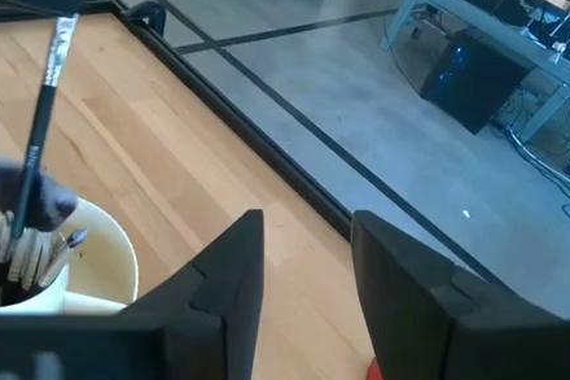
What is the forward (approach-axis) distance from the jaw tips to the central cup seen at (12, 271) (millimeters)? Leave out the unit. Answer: 118
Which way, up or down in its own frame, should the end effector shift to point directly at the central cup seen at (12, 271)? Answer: down
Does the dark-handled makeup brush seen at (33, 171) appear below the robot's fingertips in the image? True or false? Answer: False.
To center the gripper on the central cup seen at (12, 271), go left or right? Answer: left
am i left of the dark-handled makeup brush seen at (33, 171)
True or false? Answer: False.
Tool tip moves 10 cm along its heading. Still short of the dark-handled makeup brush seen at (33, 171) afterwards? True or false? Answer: True.
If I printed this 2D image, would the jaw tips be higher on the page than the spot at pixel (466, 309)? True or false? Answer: True.
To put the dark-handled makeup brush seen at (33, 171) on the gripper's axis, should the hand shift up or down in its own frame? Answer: down
